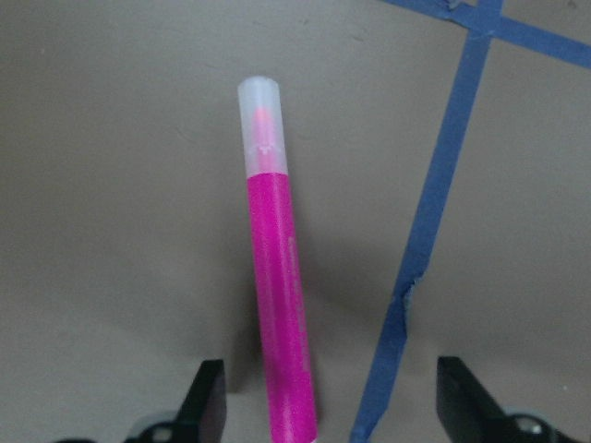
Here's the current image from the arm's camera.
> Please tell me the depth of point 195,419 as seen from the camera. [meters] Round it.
about 0.11 m
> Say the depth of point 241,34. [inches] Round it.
about 7 in
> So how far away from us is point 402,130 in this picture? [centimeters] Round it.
about 17 cm
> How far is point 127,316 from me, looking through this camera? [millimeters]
about 159 mm
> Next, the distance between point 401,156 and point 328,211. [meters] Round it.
about 0.04 m
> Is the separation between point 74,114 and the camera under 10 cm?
no
